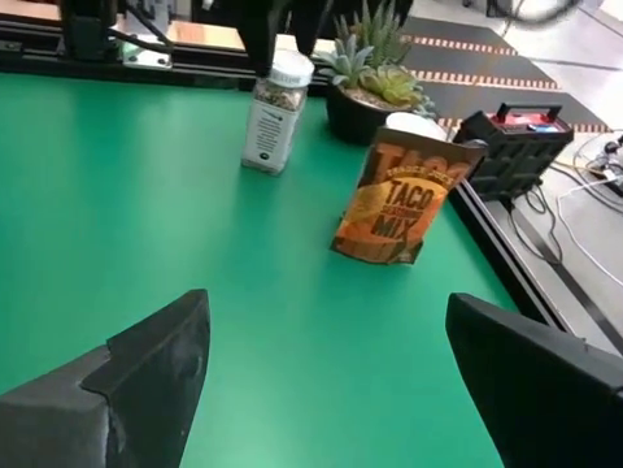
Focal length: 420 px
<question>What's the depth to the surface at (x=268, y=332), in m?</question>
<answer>About 0.304m.</answer>
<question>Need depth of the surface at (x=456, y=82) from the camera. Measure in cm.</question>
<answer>About 311.4cm.</answer>
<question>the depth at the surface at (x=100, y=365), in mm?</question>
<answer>About 65mm.</answer>
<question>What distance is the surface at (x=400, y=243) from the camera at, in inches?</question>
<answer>About 14.0in.</answer>
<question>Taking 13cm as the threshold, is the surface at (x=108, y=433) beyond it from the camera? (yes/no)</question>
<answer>No.</answer>
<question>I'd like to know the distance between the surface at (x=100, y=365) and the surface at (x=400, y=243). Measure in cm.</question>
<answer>About 31.0cm.</answer>
